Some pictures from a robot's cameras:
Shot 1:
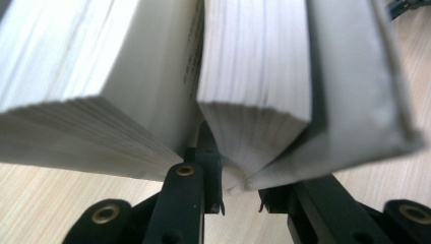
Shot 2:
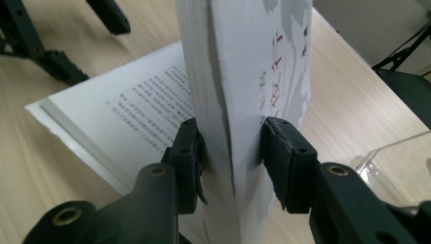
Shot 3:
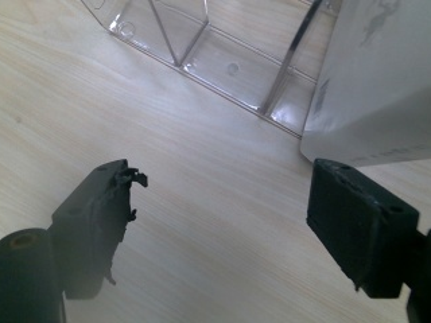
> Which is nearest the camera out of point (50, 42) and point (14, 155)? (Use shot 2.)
point (14, 155)
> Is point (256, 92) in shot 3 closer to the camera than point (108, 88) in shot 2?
no
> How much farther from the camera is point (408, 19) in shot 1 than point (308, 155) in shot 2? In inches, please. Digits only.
7.4
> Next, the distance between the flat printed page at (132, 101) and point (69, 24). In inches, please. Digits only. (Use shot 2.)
4.4
